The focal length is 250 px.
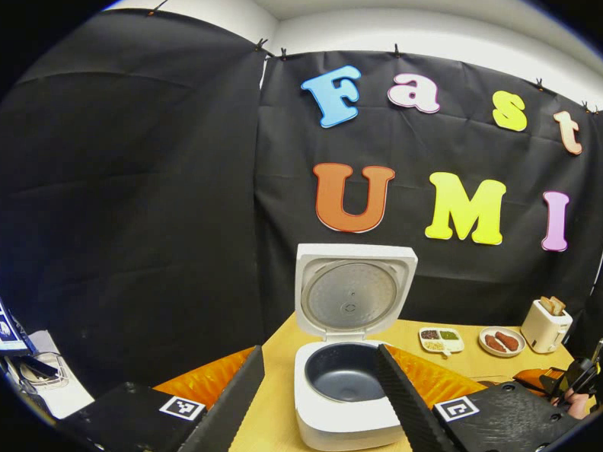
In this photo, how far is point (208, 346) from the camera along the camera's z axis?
842 millimetres

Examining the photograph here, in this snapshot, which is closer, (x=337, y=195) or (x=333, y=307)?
(x=333, y=307)

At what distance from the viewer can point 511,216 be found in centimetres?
73.3

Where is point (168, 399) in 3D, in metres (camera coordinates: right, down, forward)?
(-0.057, 0.075, 0.061)

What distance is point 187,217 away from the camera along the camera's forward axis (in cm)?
79.2

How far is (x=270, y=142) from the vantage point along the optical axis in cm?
102.7

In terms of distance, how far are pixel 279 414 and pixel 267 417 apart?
2.8cm

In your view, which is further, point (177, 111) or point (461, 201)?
point (461, 201)

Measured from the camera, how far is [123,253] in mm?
601

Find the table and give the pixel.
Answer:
[276, 431]

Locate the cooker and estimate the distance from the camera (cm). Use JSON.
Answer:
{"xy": [346, 393], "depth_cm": 40.4}

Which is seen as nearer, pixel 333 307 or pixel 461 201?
pixel 333 307

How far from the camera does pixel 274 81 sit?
3.264 feet

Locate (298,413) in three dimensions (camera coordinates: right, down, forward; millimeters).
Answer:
(-16, 327, 270)

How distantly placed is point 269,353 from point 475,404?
68.1 centimetres

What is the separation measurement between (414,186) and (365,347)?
2.350 ft

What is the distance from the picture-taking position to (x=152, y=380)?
60.8cm

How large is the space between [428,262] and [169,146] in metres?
1.09

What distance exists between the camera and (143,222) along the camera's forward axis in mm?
659
